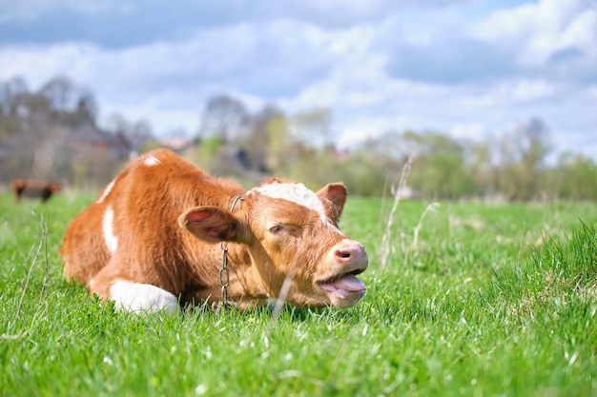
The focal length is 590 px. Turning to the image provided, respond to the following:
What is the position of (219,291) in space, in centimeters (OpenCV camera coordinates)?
(-72, 86, 538)

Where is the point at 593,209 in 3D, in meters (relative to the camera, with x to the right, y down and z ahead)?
(8.75, 0.34, 17.36)

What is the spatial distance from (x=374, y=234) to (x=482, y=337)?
20.7ft

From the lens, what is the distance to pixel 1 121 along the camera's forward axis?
5547 centimetres

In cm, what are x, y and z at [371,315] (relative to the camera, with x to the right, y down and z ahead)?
(56, 90, 451)

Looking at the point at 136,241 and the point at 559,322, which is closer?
the point at 559,322

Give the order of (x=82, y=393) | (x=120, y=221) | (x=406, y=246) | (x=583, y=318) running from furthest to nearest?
(x=406, y=246) > (x=120, y=221) > (x=583, y=318) > (x=82, y=393)

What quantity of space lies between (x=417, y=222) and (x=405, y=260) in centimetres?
550

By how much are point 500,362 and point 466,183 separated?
1811 inches

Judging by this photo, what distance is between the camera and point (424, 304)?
5.01 meters

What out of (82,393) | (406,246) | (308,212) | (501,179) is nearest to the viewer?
(82,393)

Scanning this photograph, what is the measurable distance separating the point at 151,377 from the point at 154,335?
105 cm

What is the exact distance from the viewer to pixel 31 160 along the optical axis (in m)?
50.6

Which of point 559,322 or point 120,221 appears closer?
point 559,322

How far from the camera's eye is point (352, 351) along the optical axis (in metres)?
3.24

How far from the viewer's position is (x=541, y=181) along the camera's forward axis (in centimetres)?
3997

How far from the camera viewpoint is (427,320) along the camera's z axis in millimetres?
4277

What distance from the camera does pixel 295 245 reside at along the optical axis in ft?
15.6

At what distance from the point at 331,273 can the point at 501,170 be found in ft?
145

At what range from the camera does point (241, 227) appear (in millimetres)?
5020

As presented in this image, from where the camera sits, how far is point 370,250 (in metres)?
8.38

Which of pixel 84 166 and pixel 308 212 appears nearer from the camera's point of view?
pixel 308 212

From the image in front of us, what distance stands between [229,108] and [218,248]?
73.5m
